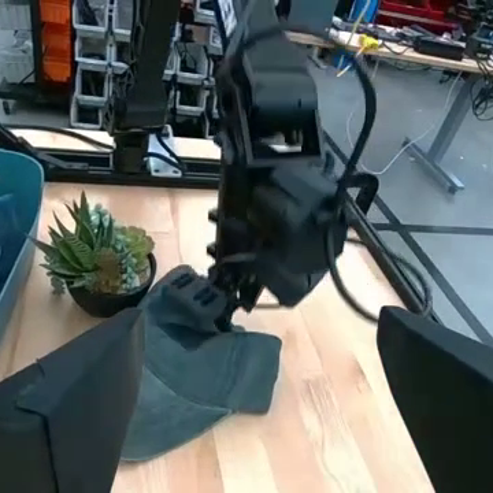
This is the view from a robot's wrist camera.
The left/right gap between the gripper fingers and the hat near (185, 370) measures 1.5 inches to the left.
Along the gripper's pointing direction, the hat near (185, 370) lies ahead of the fingertips by 9.9 inches.
To point right at the hat near (185, 370), the image-frame shift for the gripper is down.
